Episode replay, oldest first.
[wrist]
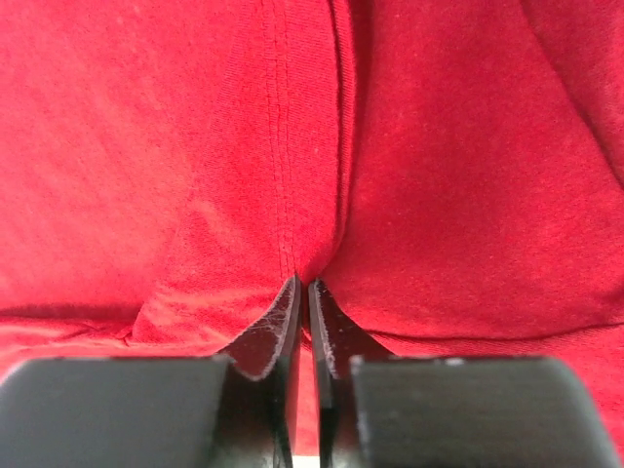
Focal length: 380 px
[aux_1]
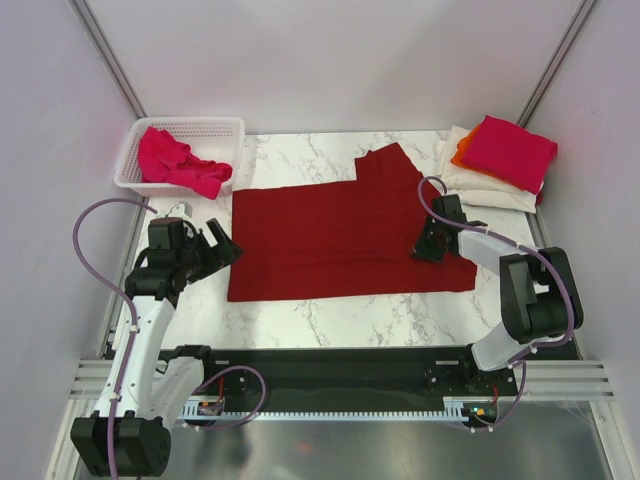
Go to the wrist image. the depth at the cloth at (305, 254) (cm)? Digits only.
13.7
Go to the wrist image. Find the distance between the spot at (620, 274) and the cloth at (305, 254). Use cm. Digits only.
9.3
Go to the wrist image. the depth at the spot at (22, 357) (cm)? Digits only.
24.3
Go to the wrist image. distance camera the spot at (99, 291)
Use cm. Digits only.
20.1
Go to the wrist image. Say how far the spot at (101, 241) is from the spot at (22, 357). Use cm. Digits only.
12.7
